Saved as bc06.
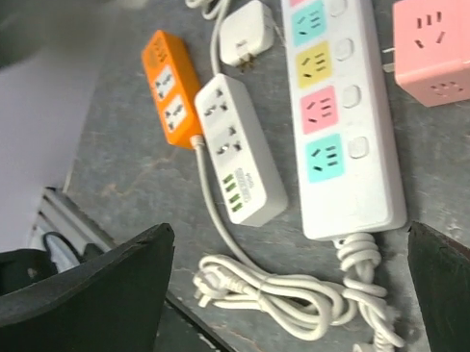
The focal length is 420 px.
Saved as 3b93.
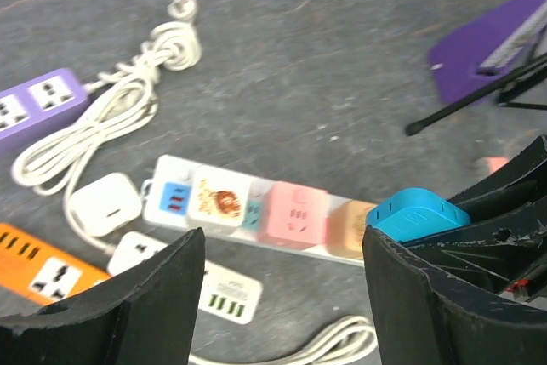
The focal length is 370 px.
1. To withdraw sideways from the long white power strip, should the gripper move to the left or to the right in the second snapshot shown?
Right.
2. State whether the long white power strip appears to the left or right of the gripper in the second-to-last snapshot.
Right.
